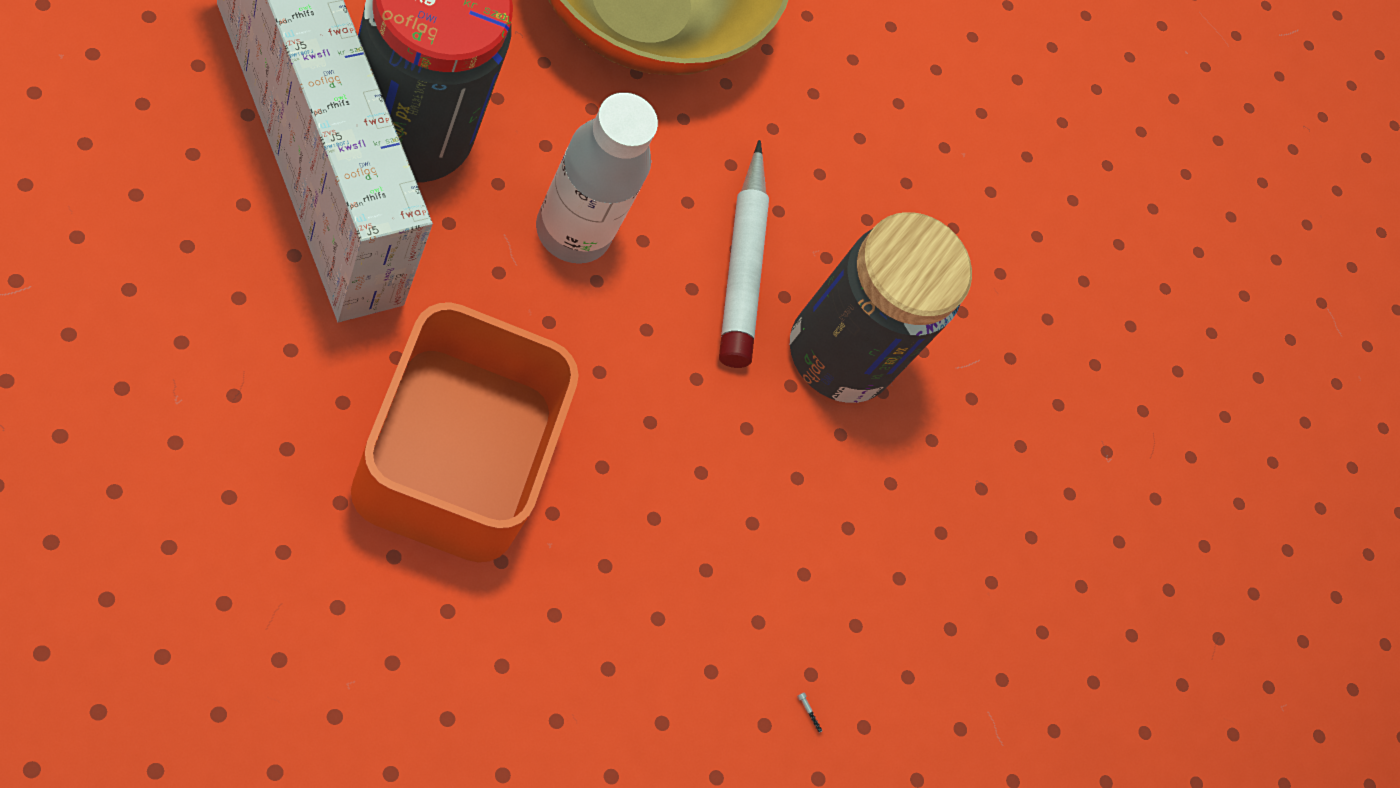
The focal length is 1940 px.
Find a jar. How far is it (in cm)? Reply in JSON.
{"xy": [880, 307], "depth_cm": 97.5}
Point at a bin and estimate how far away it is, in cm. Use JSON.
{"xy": [465, 433], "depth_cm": 99.8}
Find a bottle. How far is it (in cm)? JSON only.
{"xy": [598, 180], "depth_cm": 97.9}
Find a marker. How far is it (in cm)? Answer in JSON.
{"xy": [745, 267], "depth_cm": 106.6}
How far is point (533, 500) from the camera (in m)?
0.939
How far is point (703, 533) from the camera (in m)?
1.018
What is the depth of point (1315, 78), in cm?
126.5
